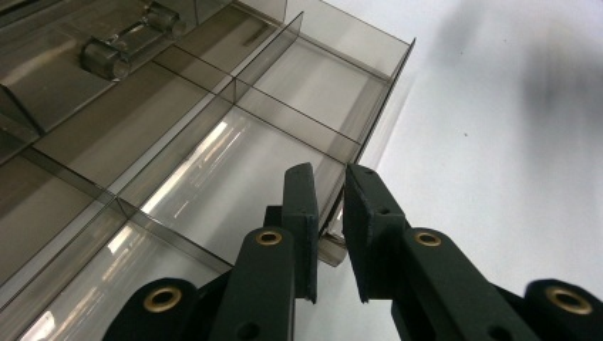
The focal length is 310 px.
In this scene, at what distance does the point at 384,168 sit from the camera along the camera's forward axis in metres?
0.158

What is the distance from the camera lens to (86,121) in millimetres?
139

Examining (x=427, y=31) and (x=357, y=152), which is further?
(x=427, y=31)

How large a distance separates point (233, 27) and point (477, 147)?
163 mm

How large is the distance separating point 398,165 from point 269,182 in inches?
2.69

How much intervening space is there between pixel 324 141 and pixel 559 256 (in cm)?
12.8

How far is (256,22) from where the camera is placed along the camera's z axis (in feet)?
0.653

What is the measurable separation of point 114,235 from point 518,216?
188mm

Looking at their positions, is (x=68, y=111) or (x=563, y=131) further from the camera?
(x=563, y=131)

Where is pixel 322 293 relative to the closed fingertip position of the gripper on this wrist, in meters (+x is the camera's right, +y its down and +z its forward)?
(-0.002, 0.041, 0.007)

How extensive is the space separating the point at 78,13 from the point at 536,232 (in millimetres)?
206

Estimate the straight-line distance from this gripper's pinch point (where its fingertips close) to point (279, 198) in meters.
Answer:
0.032

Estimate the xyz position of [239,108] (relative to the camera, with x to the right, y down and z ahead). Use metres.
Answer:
(-0.032, -0.032, 0.160)

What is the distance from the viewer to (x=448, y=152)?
0.564ft

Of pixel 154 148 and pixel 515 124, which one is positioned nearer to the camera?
pixel 154 148

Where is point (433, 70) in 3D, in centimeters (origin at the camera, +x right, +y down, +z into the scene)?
(8.9, -6.8, 20.9)

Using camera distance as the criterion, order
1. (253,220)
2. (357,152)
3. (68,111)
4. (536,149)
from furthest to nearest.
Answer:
(536,149), (357,152), (253,220), (68,111)

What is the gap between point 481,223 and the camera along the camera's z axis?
0.151 metres

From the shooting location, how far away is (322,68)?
0.189m

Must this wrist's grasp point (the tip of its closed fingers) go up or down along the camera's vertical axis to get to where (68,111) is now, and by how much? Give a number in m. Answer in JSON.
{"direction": "up", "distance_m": 0.026}

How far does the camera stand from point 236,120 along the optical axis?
15.6cm

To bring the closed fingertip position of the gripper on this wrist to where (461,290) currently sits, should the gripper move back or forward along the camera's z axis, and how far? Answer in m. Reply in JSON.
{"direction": "back", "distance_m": 0.067}

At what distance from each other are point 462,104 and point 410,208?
92 millimetres

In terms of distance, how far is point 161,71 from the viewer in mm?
163

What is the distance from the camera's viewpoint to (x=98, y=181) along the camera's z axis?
12.6 cm

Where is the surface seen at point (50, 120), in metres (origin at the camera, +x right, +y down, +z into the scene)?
(-0.073, -0.015, 0.089)

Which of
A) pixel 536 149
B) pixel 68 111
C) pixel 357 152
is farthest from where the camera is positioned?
pixel 536 149
